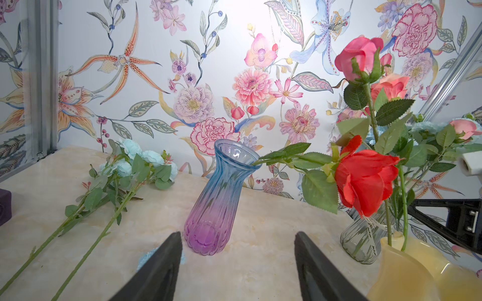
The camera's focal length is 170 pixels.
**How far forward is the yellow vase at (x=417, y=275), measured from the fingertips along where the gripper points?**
Approx. 0.050 meters.

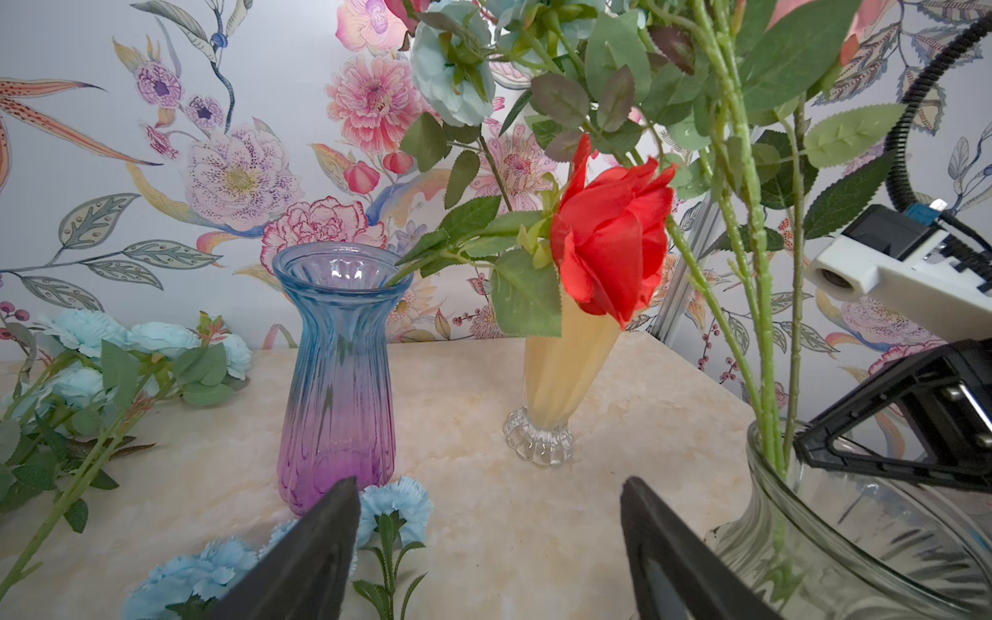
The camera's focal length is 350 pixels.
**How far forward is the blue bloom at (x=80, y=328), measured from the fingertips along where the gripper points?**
Approx. 0.218 meters.

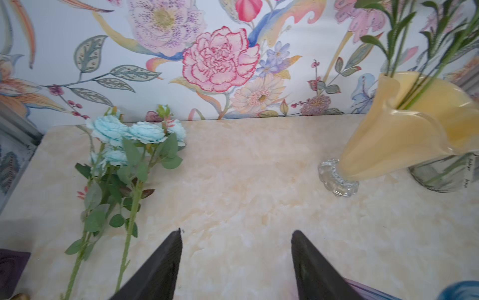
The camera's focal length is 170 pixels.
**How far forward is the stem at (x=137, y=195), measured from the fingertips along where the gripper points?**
Approx. 0.157 meters.

